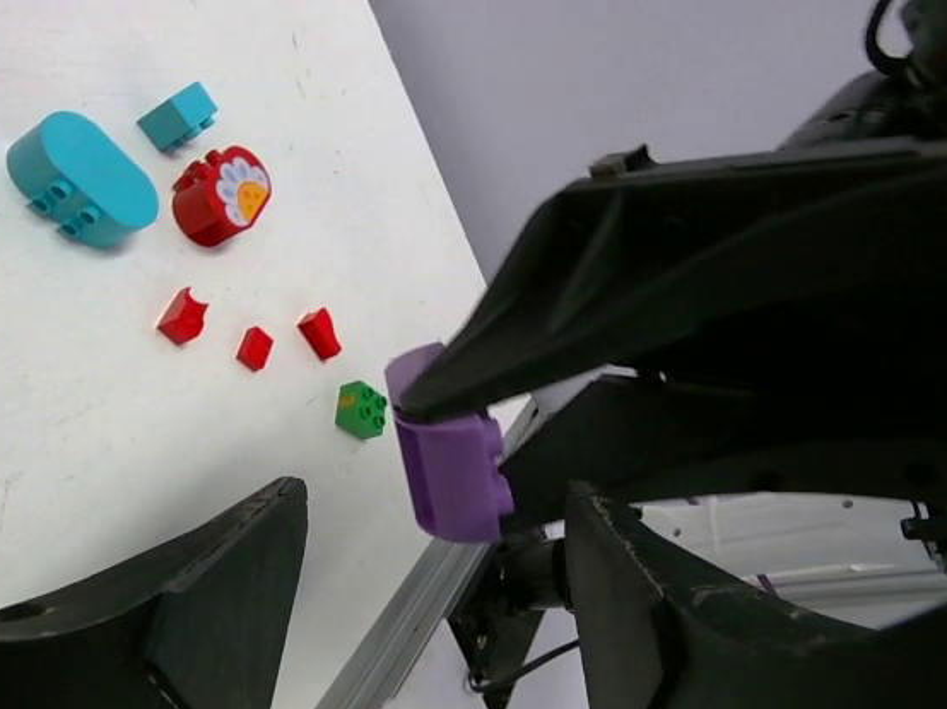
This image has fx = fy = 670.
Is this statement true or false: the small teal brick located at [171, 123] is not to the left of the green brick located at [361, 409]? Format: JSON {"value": "false"}
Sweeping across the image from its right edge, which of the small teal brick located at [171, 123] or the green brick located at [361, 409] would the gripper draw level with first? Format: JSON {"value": "the green brick"}
